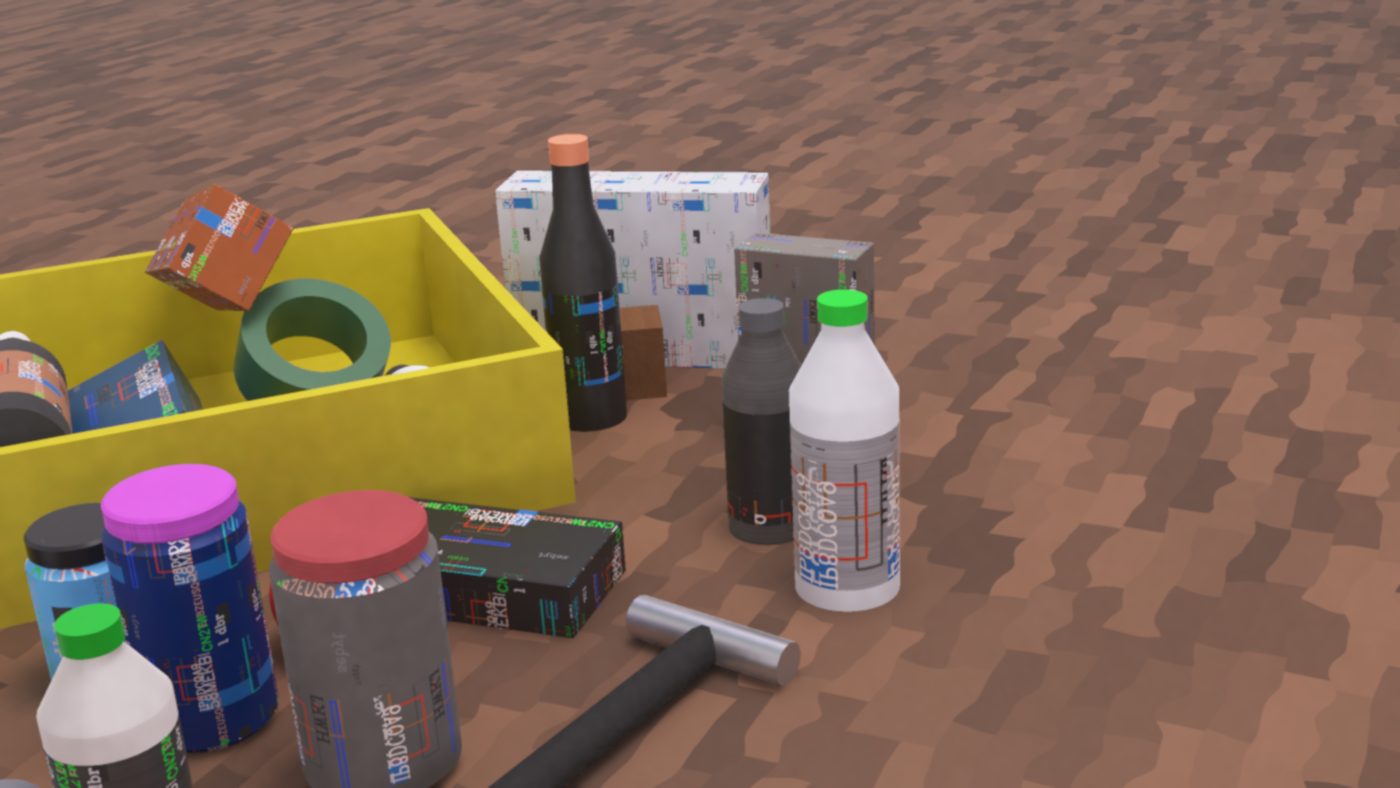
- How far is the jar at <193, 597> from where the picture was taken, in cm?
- Around 91.1 cm
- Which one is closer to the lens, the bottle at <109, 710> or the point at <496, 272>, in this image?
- The bottle at <109, 710>
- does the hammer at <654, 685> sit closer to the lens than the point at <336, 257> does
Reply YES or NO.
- YES
